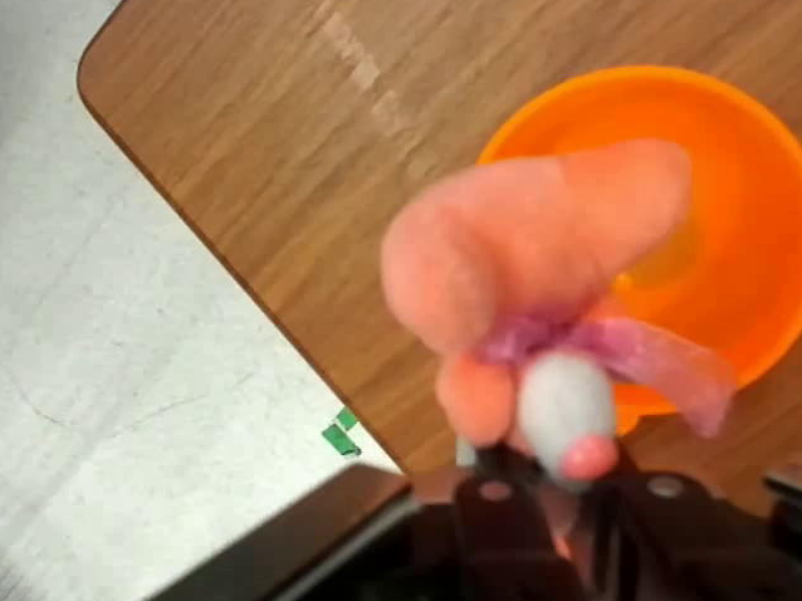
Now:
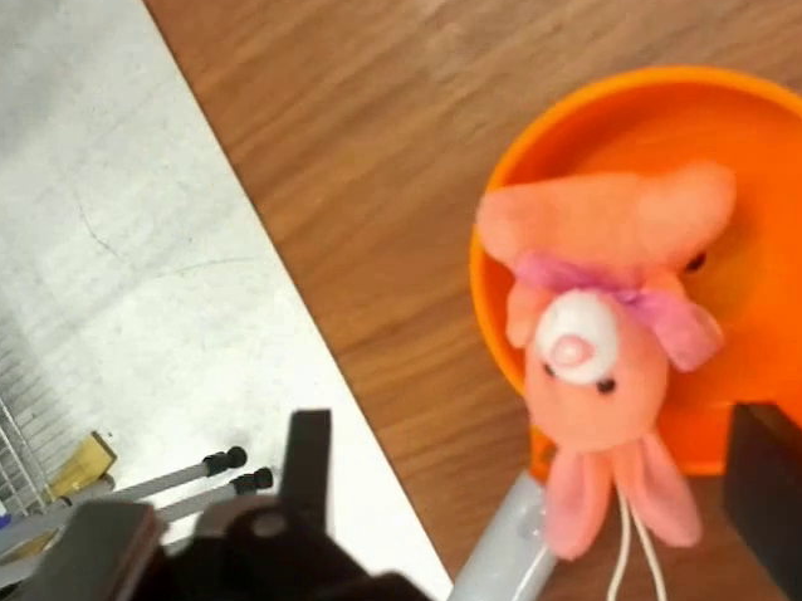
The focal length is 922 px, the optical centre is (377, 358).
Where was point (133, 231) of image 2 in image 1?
[77, 398]
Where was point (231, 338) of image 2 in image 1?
[195, 478]
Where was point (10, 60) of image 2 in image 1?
out of view
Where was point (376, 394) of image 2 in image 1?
[394, 423]
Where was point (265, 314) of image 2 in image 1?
[224, 447]
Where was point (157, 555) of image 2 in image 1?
on the gripper
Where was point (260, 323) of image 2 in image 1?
[221, 456]
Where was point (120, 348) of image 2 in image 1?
[85, 516]
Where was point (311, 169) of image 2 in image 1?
[292, 241]
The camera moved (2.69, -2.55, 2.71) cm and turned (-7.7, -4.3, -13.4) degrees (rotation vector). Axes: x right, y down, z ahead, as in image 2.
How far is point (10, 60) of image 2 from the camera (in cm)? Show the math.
Same point in image 1: out of view, so can't triangulate
Estimated depth ≈ 109.1 cm
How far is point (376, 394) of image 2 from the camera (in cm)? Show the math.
Same point in image 1: (394, 423)
Lens distortion: small
Corrected for the turn = (394, 423) rotated by (7.7, 4.3, 13.4) degrees = (462, 310)
Parallax in x = 462 - 376 = 86 px
Pixels from centre = 462 - 377 = 85 px
Depth = (focal length · move right - pixels from centre · move ahead) / parallax = (922 · 2.69 - 85 · 2.71) / 86 = (2480.18 - 230.35) / 86 = 2249.83 / 86 = 26.2 cm
